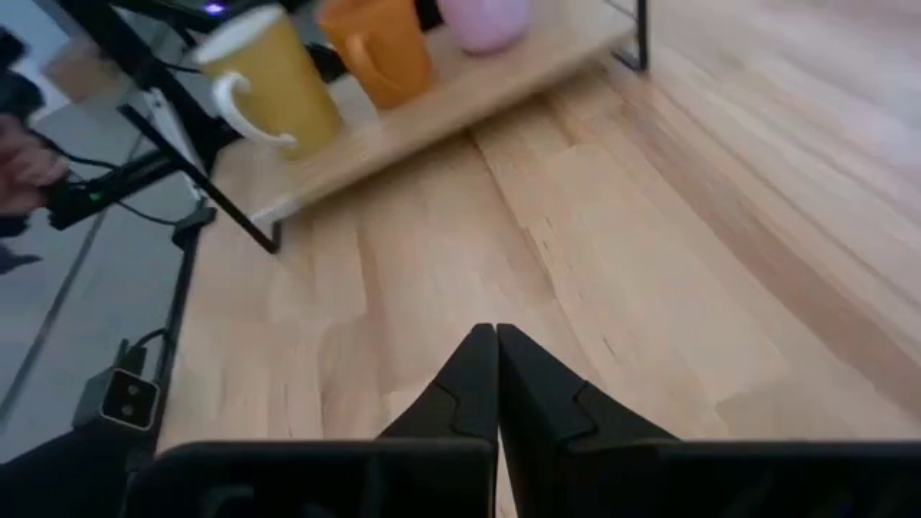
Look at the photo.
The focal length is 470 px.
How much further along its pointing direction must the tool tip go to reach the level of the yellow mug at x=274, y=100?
0.352 metres.
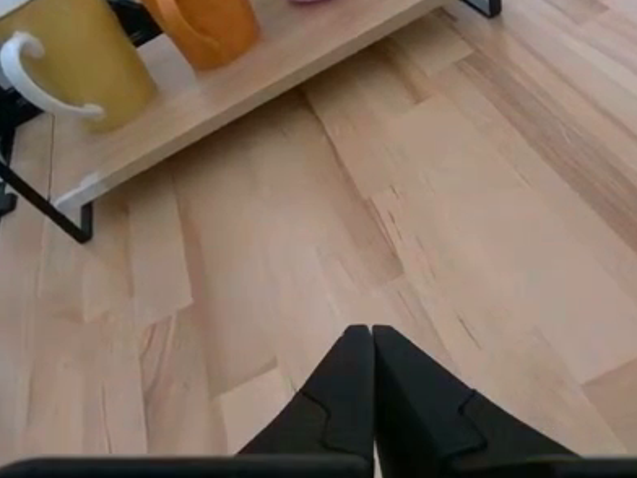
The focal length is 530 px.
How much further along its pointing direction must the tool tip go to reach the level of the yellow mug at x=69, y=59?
0.339 metres.
